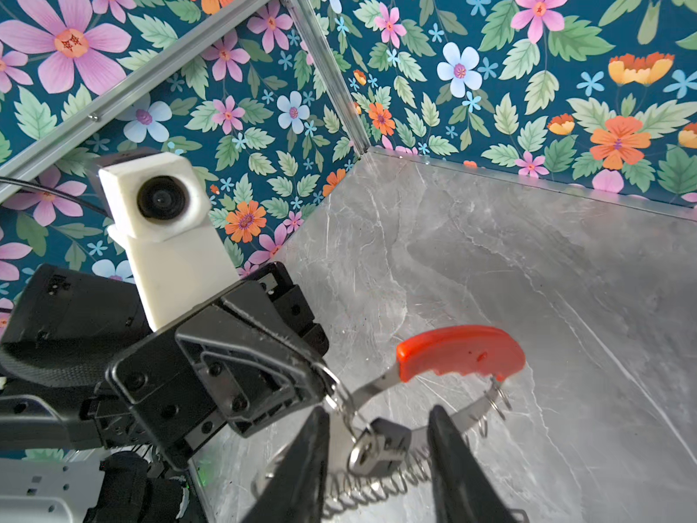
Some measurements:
Prompt: Tell me how far into the scene the black-tag key near (x=383, y=446) sits, measured from the camera.
A. 5.3 cm
B. 10.8 cm
Response: B. 10.8 cm

Prompt: I'm checking: the surface at (x=388, y=253) further than 100 cm from the camera?
A. Yes
B. No
Response: B. No

Prompt: How far away from the viewer does the surface at (x=262, y=401) sit?
A. 16.0 cm
B. 59.2 cm
C. 113.9 cm
D. 30.8 cm
Response: A. 16.0 cm

Prompt: Please tell me the depth of the surface at (x=171, y=451) as seen from the camera.
A. 26.8 cm
B. 16.0 cm
C. 9.5 cm
D. 5.7 cm
Response: B. 16.0 cm

